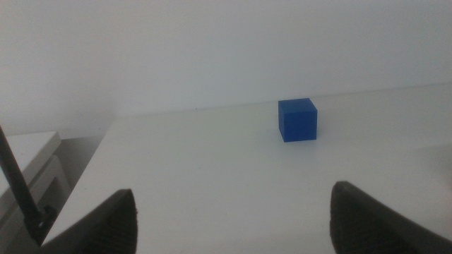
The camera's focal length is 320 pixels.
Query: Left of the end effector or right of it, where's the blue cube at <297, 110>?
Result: right
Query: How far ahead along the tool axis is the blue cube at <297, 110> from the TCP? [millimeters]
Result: 353
